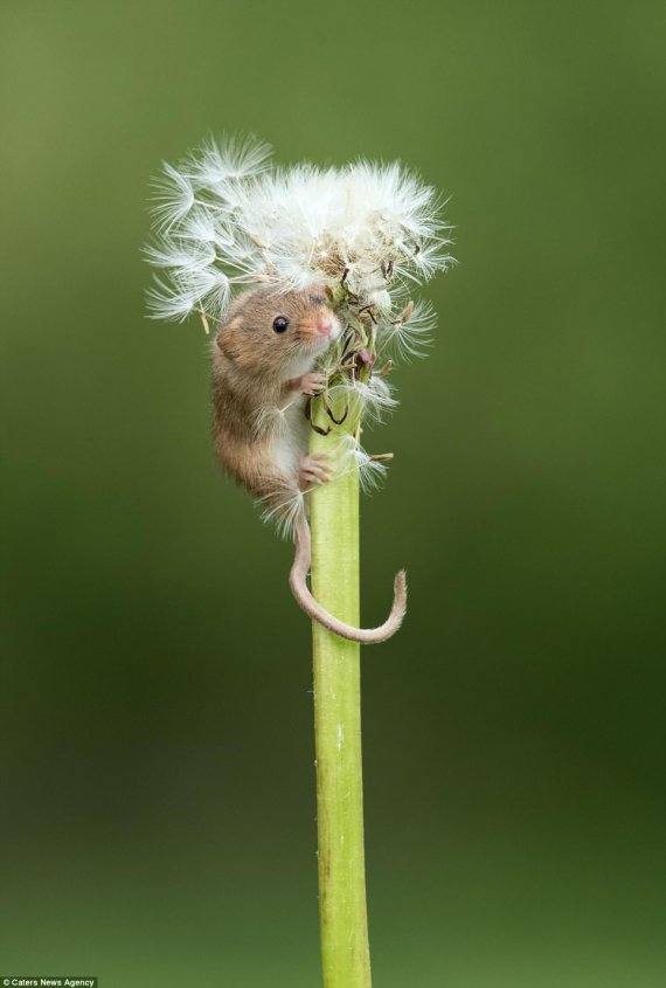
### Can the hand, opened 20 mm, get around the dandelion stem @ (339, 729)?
yes

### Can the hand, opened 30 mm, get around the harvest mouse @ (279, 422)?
yes

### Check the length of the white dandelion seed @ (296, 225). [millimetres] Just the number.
47

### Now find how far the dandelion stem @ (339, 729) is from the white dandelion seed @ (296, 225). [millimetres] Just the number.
78

